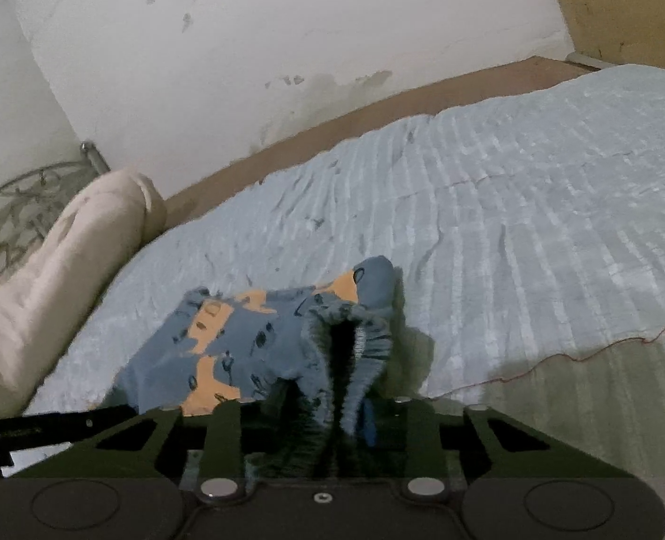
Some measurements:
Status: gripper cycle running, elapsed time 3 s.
(1) what is distance of pixel (74, 357) to the camera
Round it.
Solution: About 46 centimetres
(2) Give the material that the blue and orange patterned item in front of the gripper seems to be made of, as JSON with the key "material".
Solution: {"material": "fabric"}
(3) Pixel (130, 233) — depth? Round it.
Solution: About 82 centimetres
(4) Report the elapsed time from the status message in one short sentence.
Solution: The elapsed time is 3 s.
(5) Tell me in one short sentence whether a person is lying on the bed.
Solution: No, nobody is lying on the bed.
(6) Determine the additional camera distance of pixel (187, 104) over pixel (170, 311). Round it.
Solution: About 96 centimetres
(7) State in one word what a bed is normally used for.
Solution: Sleeping
(8) Tell which is farther away: pixel (318, 66) or the rolled cream blanket at (51, 278).
Solution: Pixel (318, 66)
